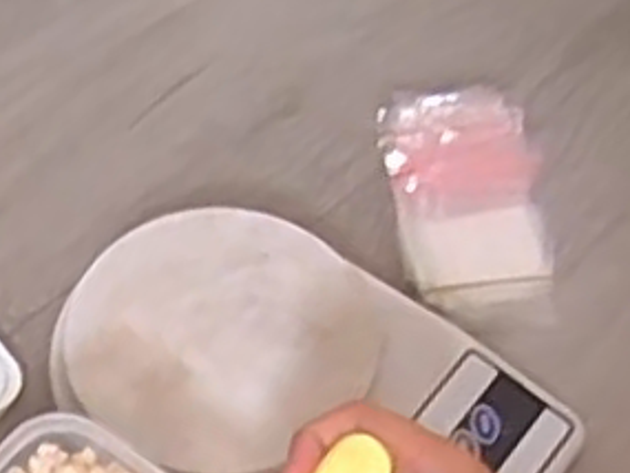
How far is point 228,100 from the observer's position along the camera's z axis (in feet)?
2.25

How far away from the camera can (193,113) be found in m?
0.68

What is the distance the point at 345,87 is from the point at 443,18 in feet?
0.25

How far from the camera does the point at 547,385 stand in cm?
58.6

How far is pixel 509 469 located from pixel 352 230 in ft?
0.48

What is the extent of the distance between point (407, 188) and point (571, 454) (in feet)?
0.47

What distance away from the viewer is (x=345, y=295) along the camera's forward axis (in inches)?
22.68

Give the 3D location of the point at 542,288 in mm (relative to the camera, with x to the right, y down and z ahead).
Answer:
(104, 24, 610)

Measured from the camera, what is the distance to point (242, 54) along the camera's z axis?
0.70 m

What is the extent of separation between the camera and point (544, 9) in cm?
73.5

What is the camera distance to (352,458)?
0.43 metres

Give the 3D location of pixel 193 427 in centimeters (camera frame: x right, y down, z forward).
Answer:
(-5.0, 8.0, 52.9)

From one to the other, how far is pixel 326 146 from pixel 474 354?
0.503 feet

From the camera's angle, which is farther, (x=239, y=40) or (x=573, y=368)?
(x=239, y=40)

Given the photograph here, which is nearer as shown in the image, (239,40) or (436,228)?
(436,228)

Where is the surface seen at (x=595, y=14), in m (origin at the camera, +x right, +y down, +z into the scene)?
(0.153, -0.122, 0.735)

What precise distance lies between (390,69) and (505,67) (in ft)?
0.20

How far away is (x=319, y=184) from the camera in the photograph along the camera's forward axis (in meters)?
0.67

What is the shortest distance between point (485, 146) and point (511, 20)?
131mm

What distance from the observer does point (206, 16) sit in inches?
28.30
